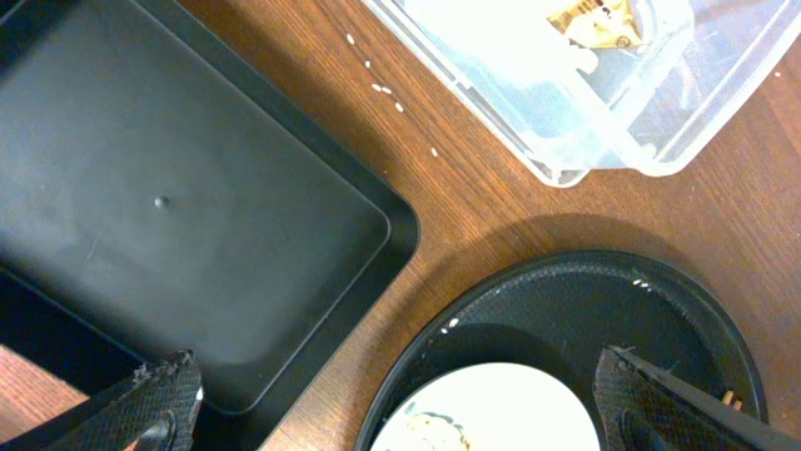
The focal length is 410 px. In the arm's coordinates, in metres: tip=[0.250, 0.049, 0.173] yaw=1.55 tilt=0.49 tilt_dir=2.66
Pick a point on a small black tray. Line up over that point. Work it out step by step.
Small black tray: pixel (207, 236)
Where the gripper would land: (335, 270)
Error right in the picture ≈ -0.081 m
Error up in the picture ≈ 0.023 m
Picture right, in the arm's axes = (cos(yaw), sin(yaw)) = (cos(1.55), sin(1.55)) = (0.021, 1.000)
Picture up, in the arm's axes = (-sin(yaw), cos(yaw)) = (-1.000, 0.021)
Move = error right × picture right + error up × picture up = -0.081 × (0.021, 1.000) + 0.023 × (-1.000, 0.021) = (-0.025, -0.081) m
Target = tip + move = (0.250, 0.049) + (-0.025, -0.081) = (0.225, -0.032) m
Length of the move = √((-0.025)² + (-0.081)²) = 0.085 m
Lined up to begin with (within 0.02 m)? 0.085 ≥ 0.02, so no
